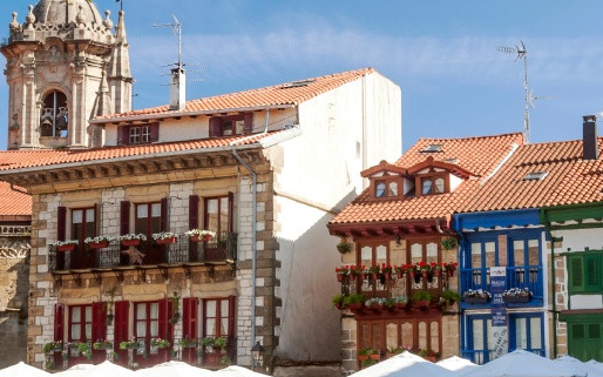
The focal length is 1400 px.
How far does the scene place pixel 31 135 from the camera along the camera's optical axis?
7884 centimetres

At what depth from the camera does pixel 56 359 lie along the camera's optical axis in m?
44.8

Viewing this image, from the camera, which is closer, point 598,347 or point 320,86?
point 598,347

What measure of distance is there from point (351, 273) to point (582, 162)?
7.85 meters

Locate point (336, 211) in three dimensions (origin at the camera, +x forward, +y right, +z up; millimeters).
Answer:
(46094, 1137, -771)

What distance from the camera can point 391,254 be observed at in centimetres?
4134

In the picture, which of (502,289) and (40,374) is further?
(502,289)

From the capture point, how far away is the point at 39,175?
4585 centimetres

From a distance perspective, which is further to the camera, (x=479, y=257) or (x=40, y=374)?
(x=479, y=257)

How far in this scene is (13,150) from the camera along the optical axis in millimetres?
73085

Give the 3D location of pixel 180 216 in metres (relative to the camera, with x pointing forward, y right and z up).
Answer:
(43.60, -3.78, -0.88)

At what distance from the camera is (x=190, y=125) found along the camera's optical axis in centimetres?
4566

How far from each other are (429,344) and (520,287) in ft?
10.1

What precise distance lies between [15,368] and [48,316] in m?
14.9

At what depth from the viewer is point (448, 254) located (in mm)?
40689

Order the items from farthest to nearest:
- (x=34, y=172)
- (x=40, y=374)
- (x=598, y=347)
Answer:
1. (x=34, y=172)
2. (x=598, y=347)
3. (x=40, y=374)

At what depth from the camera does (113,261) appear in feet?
145

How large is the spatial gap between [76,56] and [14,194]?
23.0m

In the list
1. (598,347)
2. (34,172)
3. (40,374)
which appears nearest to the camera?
(40,374)

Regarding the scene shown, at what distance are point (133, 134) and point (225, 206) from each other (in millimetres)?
5738

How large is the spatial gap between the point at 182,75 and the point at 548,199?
14350 millimetres

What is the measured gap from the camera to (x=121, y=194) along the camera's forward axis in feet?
147

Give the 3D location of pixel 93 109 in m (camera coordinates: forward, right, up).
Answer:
(79.31, -11.78, 4.44)
